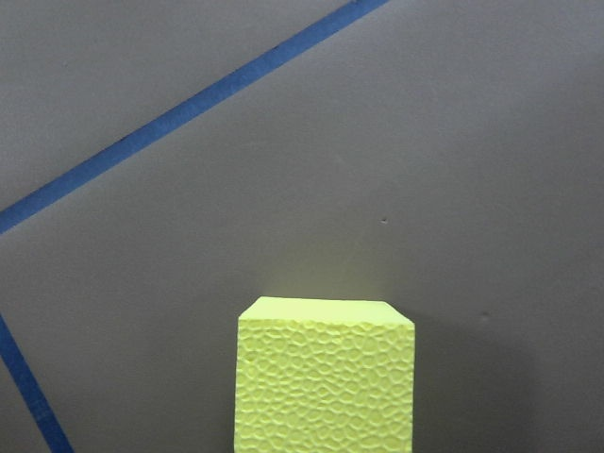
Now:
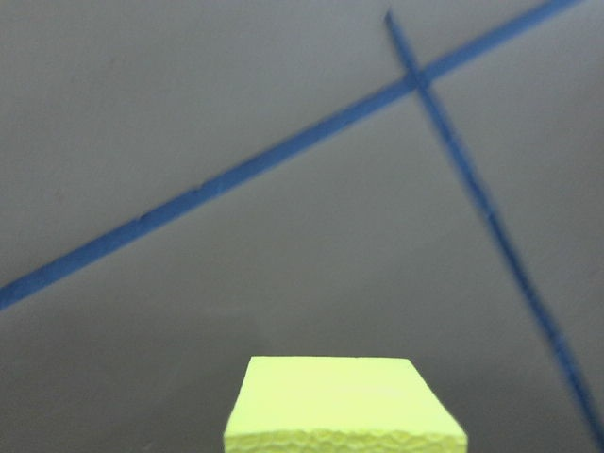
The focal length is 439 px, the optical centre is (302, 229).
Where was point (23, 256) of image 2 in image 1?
[247, 42]
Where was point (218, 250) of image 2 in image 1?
[440, 27]
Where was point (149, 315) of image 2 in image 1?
[374, 95]
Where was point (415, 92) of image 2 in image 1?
out of view
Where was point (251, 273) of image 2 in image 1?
[476, 49]
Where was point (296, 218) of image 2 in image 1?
out of view
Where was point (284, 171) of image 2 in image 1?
out of view
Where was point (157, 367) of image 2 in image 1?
[385, 147]
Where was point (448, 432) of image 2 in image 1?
moved
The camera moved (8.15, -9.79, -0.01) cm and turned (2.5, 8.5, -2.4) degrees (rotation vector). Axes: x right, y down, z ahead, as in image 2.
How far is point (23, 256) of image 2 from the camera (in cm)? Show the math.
Same point in image 1: (247, 42)
Lens distortion: small
Without the rotation = (247, 42) rotated by (-2.5, -8.5, 2.4) degrees = (188, 56)
Shift in y = 56 - 256 = -200 px
Pixels from centre = 56 - 229 = -173 px
Depth = (focal length × move down - pixels from centre × move ahead) / shift = (439 × (-9.79) - (-173) × (-0.01)) / (-200) = (-4297.81 - 1.73) / (-200) = -4299.54 / (-200) = 21.5 cm
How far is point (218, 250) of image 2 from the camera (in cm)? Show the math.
Same point in image 1: (440, 27)
Lens distortion: small
Without the rotation = (440, 27) rotated by (-2.5, -8.5, 2.4) degrees = (377, 61)
Shift in y = 61 - 250 = -189 px
Pixels from centre = 61 - 229 = -168 px
Depth = (focal length × move down - pixels from centre × move ahead) / shift = (439 × (-9.79) - (-168) × (-0.01)) / (-189) = (-4297.81 - 1.68) / (-189) = -4299.49 / (-189) = 22.7 cm
